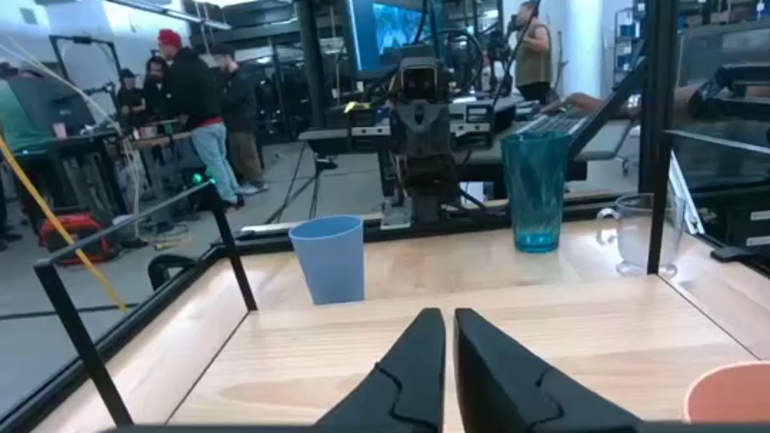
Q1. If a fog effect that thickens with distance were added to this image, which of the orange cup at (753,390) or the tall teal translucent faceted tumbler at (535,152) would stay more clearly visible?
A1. the orange cup

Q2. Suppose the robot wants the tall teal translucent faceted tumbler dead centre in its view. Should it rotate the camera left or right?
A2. right

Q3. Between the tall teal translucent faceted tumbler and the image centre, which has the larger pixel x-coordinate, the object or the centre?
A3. the object

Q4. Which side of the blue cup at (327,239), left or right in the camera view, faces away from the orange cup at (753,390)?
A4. left

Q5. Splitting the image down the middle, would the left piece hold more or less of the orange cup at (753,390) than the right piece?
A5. less

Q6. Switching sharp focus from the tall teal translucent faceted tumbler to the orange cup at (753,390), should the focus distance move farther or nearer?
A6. nearer

